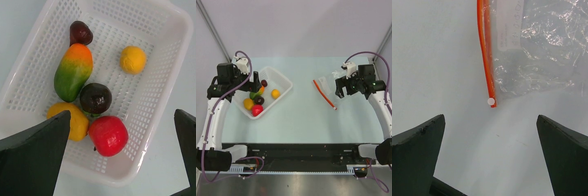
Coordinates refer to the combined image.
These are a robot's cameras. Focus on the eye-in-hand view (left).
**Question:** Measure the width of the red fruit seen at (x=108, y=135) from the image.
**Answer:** 2.6 in, roughly.

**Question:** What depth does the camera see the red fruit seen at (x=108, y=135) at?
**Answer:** It's roughly 12.7 in from the lens.

